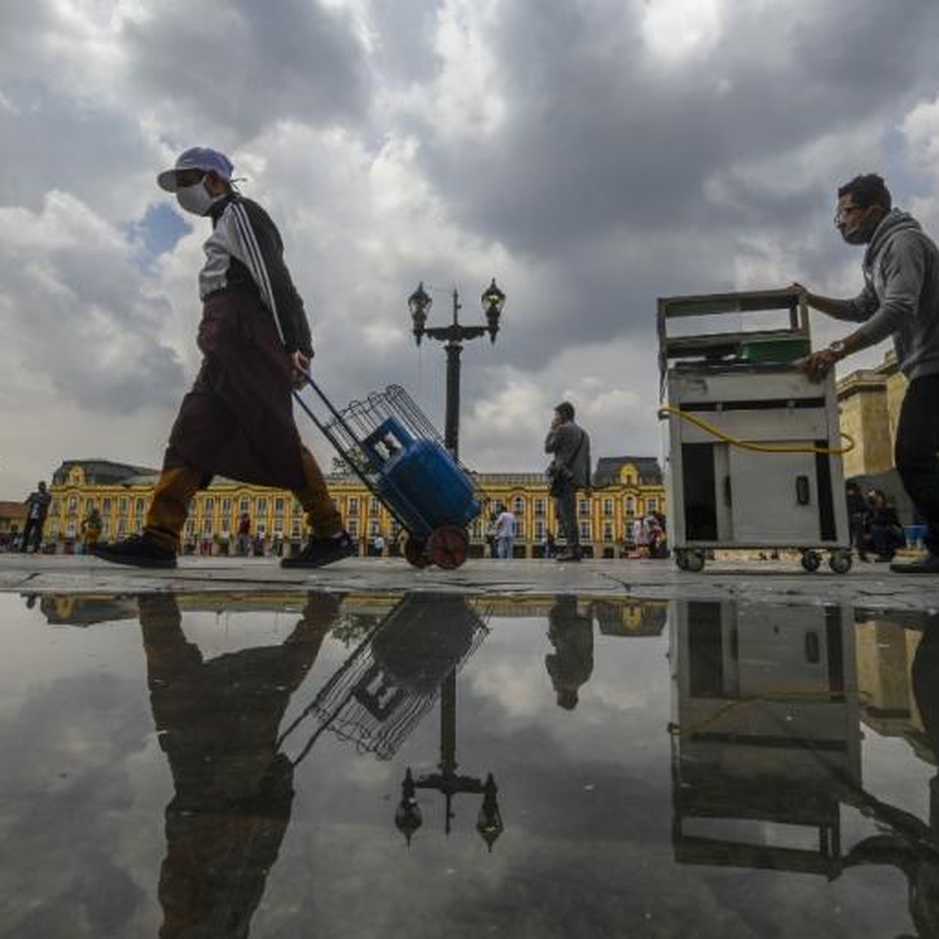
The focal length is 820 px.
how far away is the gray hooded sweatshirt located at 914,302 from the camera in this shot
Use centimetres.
Close to 337.7 centimetres.
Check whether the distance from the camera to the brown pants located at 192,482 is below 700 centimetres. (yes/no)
Yes
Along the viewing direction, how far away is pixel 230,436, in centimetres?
It's roughly 365.4 centimetres from the lens.
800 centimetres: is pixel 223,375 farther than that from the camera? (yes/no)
No
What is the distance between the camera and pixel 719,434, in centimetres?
About 400.7 centimetres.
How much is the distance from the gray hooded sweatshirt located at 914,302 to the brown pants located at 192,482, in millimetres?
Straight line: 3147 millimetres.
